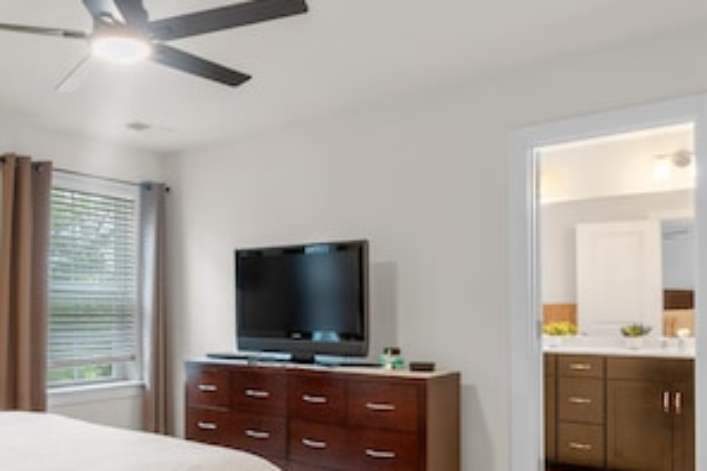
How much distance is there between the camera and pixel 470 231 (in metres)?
4.21

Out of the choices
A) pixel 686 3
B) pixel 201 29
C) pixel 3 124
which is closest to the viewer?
pixel 201 29

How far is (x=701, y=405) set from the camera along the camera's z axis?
11.6ft

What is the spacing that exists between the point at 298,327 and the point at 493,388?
49.5 inches

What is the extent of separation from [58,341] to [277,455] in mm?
1796

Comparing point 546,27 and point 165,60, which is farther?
point 546,27

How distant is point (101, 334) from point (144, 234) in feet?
2.86

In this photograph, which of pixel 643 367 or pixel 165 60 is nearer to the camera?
pixel 165 60

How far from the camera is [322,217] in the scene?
4773 millimetres

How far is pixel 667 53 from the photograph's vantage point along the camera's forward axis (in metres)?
3.79

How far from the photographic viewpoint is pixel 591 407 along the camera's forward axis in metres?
5.30

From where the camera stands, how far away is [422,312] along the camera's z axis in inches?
171

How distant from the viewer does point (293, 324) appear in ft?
14.9

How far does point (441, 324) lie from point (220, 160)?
216 cm

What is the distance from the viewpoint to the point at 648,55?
384 cm

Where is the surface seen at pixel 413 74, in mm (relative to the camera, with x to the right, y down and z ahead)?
(288, -868, 4127)

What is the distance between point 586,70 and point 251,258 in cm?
225

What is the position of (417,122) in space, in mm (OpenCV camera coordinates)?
(346, -659, 4467)

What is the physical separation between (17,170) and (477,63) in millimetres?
2861

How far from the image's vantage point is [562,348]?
556cm

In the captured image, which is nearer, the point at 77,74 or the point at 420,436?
the point at 77,74

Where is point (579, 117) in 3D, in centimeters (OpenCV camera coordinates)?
(111, -58, 396)

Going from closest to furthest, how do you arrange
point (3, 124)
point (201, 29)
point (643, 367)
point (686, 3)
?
1. point (201, 29)
2. point (686, 3)
3. point (3, 124)
4. point (643, 367)
